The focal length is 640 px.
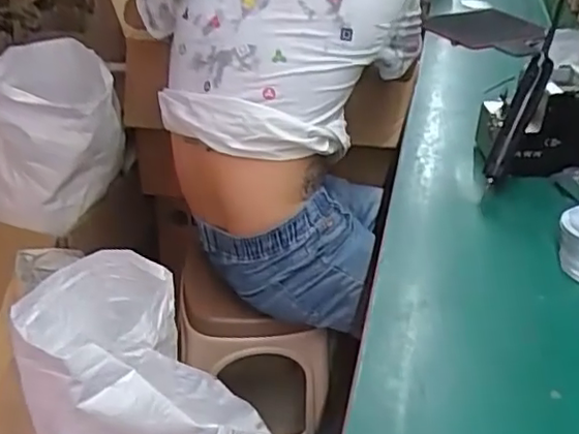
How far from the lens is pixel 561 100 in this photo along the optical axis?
3.297ft

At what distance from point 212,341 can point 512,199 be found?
57.1cm

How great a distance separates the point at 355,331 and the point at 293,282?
0.497 ft

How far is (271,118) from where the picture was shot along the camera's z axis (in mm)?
962

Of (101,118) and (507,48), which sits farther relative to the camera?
(507,48)

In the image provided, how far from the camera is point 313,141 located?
100.5cm

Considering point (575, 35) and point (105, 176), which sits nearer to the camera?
point (575, 35)

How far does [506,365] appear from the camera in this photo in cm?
70.9

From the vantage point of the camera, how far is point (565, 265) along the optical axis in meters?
0.86

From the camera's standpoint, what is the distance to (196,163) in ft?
3.56

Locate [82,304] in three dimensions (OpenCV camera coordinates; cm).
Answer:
(-32.5, 13.7, 100.6)

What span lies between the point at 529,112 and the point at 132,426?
0.73m

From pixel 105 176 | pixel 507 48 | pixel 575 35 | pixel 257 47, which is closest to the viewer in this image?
pixel 257 47

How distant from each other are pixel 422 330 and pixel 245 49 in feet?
1.64

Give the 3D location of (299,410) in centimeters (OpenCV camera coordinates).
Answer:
(2.3, 45.5, 149.4)

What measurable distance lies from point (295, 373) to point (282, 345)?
0.41 metres

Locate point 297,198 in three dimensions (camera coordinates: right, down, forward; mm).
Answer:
(13, -29, 1049)

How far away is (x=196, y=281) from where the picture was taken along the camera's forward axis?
1.62 metres

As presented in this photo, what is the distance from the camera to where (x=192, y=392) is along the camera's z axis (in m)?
1.00

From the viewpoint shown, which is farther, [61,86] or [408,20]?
[61,86]

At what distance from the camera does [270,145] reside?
98.0cm

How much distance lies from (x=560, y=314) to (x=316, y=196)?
0.43 meters

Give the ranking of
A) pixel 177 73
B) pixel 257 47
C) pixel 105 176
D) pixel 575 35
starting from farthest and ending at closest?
pixel 105 176
pixel 575 35
pixel 177 73
pixel 257 47
